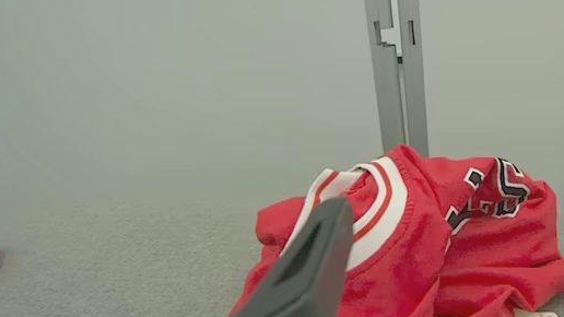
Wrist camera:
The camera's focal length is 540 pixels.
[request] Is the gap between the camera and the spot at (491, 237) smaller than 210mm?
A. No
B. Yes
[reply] A.
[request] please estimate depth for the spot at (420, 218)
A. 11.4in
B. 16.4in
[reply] A.
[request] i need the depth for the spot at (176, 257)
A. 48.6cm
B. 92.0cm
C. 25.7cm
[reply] A.
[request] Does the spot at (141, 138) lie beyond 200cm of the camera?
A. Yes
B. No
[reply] B.
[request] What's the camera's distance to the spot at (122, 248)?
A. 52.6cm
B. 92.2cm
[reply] A.
